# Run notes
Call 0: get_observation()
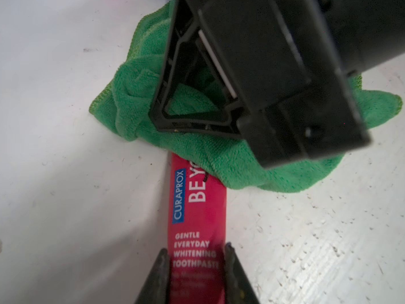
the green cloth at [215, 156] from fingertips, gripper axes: right: 1.3 cm; up: 3.6 cm; forward: 3.0 cm
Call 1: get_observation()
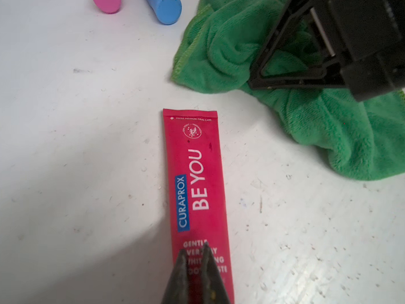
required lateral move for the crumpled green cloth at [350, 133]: right
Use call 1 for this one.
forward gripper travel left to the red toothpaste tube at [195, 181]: 3.7 cm
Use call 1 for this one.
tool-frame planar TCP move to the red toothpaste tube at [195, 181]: right: 0.2 cm; up: 1.6 cm
